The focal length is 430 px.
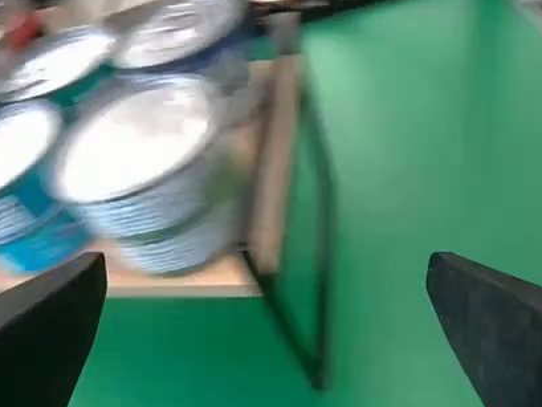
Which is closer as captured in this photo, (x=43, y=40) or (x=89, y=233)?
(x=89, y=233)

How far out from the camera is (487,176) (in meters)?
0.389

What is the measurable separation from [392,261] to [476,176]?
0.370 feet

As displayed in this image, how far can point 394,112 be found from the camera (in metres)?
0.470

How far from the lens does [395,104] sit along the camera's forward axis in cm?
47.7

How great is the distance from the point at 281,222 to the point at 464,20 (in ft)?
1.481

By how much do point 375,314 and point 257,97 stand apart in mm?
183

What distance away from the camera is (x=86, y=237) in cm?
24.6

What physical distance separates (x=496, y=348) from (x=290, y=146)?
0.194 m

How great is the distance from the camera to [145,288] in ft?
0.715

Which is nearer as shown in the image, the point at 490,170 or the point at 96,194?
the point at 96,194

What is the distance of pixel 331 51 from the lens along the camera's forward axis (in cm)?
57.5

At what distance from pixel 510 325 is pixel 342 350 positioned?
250 millimetres

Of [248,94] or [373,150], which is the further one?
[373,150]

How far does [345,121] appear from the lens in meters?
0.480

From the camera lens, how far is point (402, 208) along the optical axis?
1.273 feet

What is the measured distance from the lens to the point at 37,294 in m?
0.076

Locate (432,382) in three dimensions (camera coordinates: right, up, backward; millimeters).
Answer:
(105, -118, -294)

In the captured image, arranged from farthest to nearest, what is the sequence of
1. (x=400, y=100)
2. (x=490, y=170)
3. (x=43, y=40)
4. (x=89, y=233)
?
1. (x=400, y=100)
2. (x=490, y=170)
3. (x=43, y=40)
4. (x=89, y=233)

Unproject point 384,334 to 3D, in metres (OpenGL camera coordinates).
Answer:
(0.082, -0.095, -0.322)

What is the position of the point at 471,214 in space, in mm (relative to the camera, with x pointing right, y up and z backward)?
(163, -8, -368)

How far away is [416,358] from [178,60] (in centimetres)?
25.1

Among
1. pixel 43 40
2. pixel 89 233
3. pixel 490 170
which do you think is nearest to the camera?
pixel 89 233
